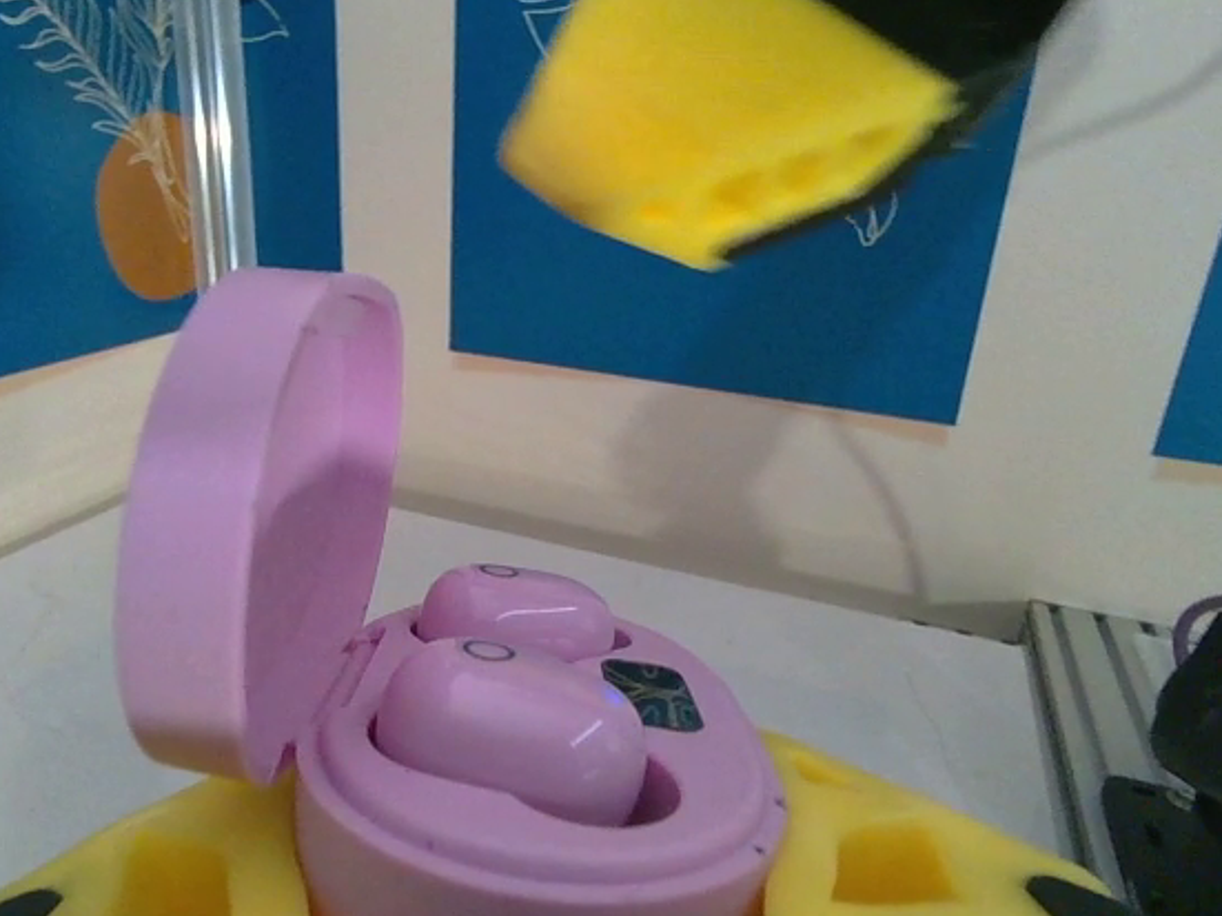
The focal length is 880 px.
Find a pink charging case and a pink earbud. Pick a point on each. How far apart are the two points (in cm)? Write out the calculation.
Pink charging case: at (453, 890), depth: about 5.3 cm
Pink earbud: at (528, 724), depth: about 6.1 cm
Gap across the image: about 0.9 cm
Depth gap = 6.1 - 5.3 = 0.8 cm
Total distance = sqrt(gap across the image^2 + depth gap^2) = sqrt(0.9^2 + 0.8^2) = 1.2 cm
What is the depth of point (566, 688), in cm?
6.4
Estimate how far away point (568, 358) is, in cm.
74.2
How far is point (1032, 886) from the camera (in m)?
0.061
